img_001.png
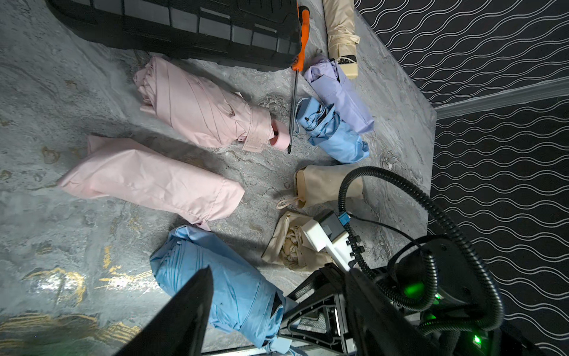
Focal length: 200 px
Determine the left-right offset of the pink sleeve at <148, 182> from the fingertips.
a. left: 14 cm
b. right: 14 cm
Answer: a. left: 14 cm
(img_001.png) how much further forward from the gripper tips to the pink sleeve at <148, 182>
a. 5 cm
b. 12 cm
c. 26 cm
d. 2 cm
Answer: b. 12 cm
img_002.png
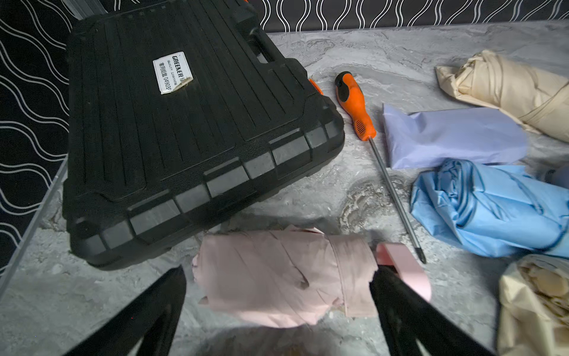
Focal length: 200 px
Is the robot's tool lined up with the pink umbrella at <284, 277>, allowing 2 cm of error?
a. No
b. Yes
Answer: a. No
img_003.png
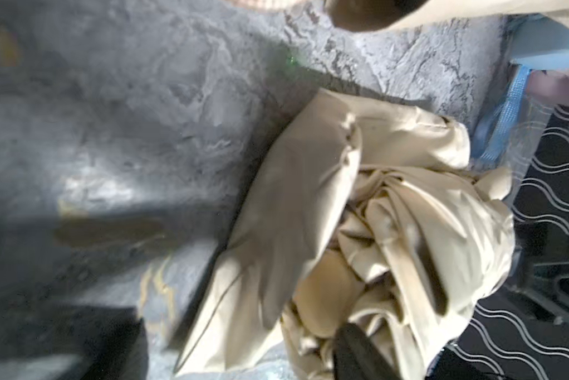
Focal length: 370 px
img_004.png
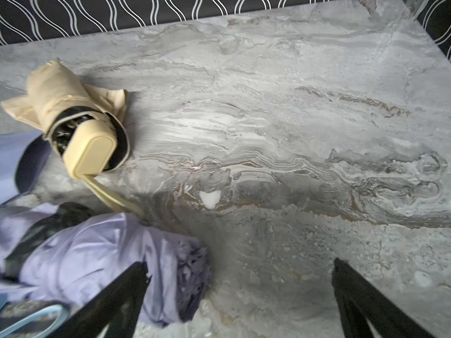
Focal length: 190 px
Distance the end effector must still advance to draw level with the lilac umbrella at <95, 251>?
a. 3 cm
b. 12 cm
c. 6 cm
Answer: a. 3 cm
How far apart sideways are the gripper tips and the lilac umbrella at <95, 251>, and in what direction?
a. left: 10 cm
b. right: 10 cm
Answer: a. left: 10 cm
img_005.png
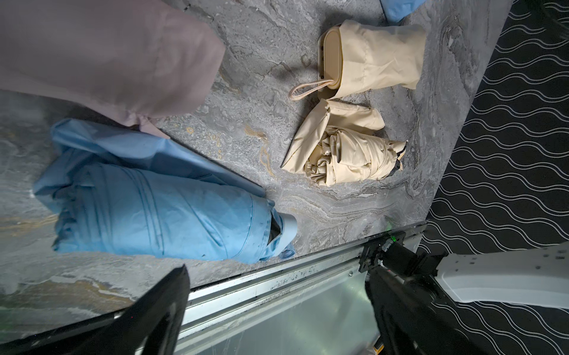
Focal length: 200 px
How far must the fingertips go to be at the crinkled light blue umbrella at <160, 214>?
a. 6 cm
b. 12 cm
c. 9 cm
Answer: c. 9 cm
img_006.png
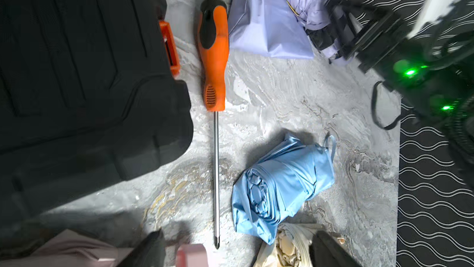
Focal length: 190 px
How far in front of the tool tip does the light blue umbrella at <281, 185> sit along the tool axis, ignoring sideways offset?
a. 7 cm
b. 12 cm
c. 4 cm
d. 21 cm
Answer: b. 12 cm
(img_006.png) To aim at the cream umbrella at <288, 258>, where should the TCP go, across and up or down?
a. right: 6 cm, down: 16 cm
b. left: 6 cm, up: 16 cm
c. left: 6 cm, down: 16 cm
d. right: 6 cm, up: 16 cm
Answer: a. right: 6 cm, down: 16 cm
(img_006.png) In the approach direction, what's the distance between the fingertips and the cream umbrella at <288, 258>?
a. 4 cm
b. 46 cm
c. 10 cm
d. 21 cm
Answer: c. 10 cm
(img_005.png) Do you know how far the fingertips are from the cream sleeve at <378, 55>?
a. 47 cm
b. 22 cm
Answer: b. 22 cm
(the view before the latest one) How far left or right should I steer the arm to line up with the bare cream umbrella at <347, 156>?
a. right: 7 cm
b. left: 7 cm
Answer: a. right: 7 cm
